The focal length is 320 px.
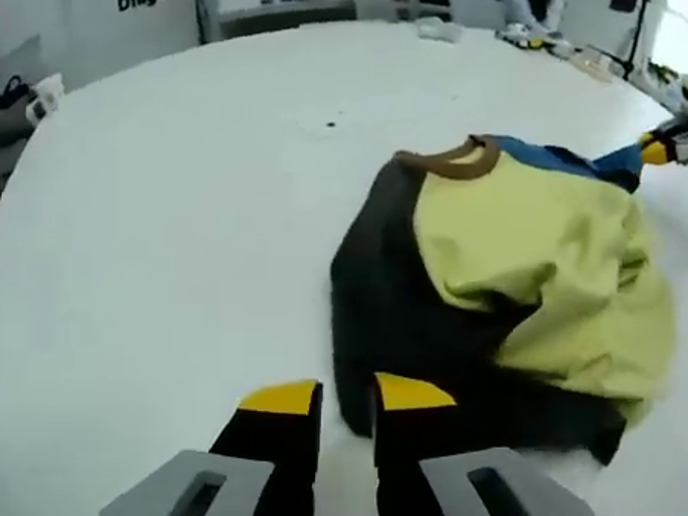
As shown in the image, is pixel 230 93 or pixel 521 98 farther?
pixel 521 98

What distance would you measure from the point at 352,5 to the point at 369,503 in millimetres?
2414

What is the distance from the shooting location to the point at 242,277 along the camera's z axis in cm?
21.7

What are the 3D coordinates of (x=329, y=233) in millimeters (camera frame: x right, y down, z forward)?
(-11, -19, 246)

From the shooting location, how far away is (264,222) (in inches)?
9.84

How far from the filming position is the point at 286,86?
0.435m

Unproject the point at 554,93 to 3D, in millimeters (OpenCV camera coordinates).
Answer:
(488, -366, 553)

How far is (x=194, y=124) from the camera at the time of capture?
355 mm

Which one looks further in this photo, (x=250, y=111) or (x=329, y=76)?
(x=329, y=76)

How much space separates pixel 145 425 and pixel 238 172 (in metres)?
0.234

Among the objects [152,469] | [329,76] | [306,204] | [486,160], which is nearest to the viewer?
[152,469]

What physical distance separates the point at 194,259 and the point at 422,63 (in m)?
0.589

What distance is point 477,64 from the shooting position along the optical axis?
60.9cm

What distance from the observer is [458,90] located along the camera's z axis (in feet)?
1.542

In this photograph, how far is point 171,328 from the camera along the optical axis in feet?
0.613

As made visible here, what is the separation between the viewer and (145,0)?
4.412ft

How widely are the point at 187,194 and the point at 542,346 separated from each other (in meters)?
0.301

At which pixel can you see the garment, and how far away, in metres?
(525, 277), 0.169 metres
